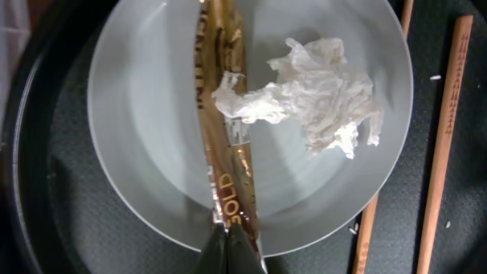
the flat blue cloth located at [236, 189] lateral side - can't see any flat blue cloth
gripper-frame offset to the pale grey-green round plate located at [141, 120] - left by 56 mm, up by 13 mm, forward by 85 mm
